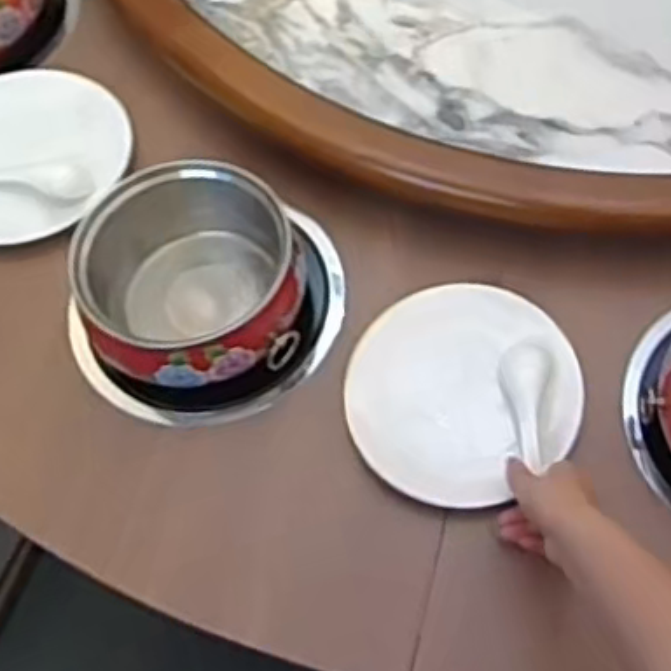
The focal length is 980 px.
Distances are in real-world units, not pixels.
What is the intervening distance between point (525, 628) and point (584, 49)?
48.9cm

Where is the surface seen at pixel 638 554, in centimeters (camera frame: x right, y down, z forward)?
(16.6, 12.0, 52.7)

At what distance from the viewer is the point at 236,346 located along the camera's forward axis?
0.766 meters

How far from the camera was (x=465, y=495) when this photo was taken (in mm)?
744

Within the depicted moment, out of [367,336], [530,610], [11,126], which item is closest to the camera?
[530,610]

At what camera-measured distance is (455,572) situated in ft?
2.389

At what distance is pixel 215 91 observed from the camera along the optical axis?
88.9 centimetres

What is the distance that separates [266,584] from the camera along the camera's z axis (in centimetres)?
74.7

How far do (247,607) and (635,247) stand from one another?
420mm

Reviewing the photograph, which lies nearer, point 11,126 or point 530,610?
point 530,610

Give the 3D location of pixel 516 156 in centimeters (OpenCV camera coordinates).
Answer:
(15.1, -14.9, 79.5)

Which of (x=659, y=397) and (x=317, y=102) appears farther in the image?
(x=317, y=102)

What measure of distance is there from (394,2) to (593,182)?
25.7cm

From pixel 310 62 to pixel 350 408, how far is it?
12.26 inches

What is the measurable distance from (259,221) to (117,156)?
0.499 ft

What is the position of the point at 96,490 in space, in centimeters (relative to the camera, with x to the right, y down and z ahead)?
(-17.6, 11.5, 79.7)

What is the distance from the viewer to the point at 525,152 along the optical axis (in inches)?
31.37

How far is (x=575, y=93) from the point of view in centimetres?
82.8

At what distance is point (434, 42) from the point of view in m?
0.853

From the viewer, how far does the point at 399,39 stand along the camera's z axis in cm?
86.0

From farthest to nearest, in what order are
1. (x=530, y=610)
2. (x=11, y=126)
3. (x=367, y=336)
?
(x=11, y=126)
(x=367, y=336)
(x=530, y=610)

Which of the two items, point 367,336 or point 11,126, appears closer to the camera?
point 367,336

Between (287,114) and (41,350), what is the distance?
0.279 m
